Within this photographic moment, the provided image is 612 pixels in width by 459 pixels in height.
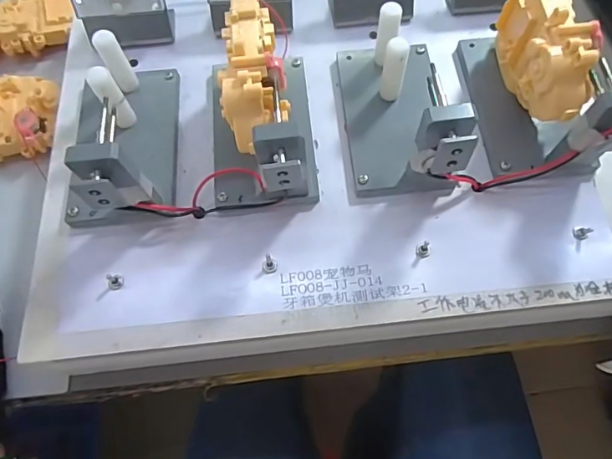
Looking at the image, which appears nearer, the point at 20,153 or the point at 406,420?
the point at 20,153

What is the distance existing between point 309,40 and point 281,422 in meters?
0.39

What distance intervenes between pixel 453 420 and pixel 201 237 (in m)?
0.32

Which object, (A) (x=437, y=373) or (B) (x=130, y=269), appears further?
(A) (x=437, y=373)

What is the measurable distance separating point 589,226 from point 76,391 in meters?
0.37

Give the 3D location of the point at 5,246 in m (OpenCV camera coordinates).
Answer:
(-0.242, 0.012, 0.385)

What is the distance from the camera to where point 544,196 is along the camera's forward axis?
1.016 ft

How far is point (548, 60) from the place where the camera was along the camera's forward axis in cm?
26.4

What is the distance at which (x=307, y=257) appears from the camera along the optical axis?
303mm

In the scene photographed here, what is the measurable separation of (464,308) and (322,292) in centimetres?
8.6

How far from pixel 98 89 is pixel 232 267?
0.14 m

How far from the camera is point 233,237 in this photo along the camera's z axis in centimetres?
31.1

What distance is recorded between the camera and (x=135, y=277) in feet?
1.00

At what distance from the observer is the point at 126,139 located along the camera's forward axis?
0.33 meters

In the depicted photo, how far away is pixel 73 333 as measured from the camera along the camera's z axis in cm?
28.9

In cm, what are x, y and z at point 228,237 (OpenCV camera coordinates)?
(-5.1, 0.4, 31.2)

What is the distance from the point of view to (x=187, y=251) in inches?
12.24

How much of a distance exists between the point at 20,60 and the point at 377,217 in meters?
0.40

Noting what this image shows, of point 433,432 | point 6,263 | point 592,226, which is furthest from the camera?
point 433,432

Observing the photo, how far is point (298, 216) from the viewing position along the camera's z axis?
313 millimetres

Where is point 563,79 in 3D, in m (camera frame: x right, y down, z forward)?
(0.149, -0.087, 0.262)

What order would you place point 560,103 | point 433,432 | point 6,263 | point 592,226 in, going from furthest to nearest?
1. point 433,432
2. point 6,263
3. point 592,226
4. point 560,103

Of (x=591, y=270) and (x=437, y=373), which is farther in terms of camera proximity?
(x=437, y=373)
